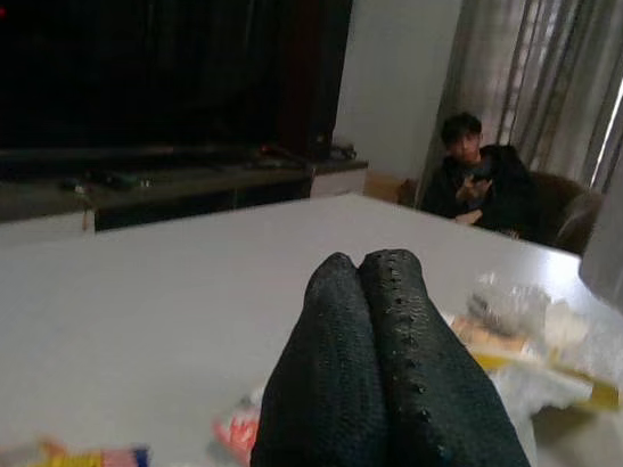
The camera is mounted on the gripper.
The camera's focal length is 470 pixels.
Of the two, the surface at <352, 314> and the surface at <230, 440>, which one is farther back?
The surface at <230, 440>, I'd say.
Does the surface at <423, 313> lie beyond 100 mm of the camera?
nope
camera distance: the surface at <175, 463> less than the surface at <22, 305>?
yep
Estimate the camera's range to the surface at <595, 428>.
The surface at <595, 428> sits about 324 mm away.
